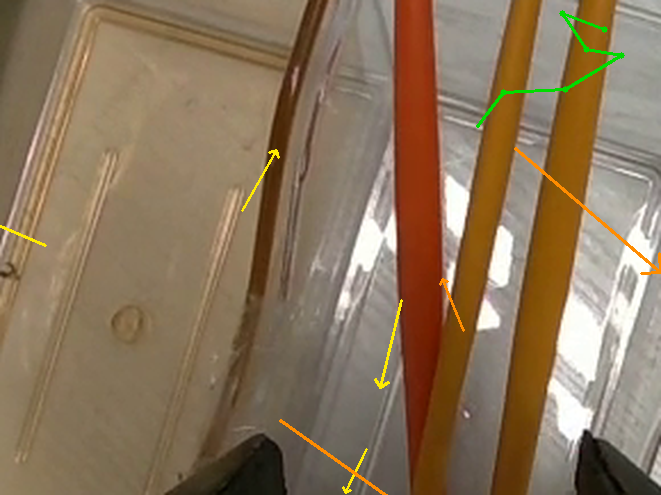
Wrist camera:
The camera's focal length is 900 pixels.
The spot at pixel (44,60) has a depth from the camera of 9.2 inches.
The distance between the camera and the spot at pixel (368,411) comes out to 8.4 inches.
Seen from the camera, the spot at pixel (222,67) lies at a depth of 9.0 inches.
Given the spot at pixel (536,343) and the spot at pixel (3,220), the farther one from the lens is the spot at pixel (3,220).
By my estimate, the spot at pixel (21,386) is 8.9 inches from the camera.
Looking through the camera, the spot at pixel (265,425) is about 8.4 inches away.
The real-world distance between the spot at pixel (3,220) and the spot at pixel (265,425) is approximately 3.2 inches.
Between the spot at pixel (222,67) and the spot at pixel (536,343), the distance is 4.3 inches.
